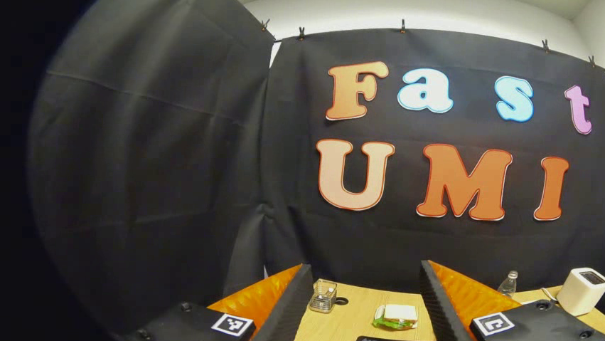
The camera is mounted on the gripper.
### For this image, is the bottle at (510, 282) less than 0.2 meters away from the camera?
no

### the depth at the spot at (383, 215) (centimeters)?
78.6 centimeters

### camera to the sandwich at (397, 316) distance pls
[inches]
19.7 inches

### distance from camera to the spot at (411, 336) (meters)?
0.430 meters

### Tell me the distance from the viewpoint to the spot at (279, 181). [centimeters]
103.3 centimeters

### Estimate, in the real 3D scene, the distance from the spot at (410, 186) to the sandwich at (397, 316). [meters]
0.507 meters

